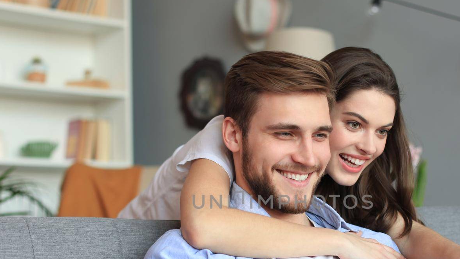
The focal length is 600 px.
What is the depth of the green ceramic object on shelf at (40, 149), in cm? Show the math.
Endpoints: (19, 149), (55, 149)
True size ~ 22.9 cm
Apparent size = 55 - 19 = 36 px
Depth = focal length * true size / apparent size = 600 * 22.9 / 36 = 381.7 cm
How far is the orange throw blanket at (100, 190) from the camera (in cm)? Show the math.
Endpoints: (61, 189), (137, 193)
True size ~ 35.2 cm
Apparent size = sqrt((137 - 61)**2 + (193 - 189)**2) = 76 px
Depth = focal length * true size / apparent size = 600 * 35.2 / 76 = 277.9 cm
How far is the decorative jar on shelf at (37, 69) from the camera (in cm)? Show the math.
Endpoints: (35, 56), (35, 82)
True size ~ 16.2 cm
Apparent size = 82 - 56 = 26 px
Depth = focal length * true size / apparent size = 600 * 16.2 / 26 = 373.8 cm
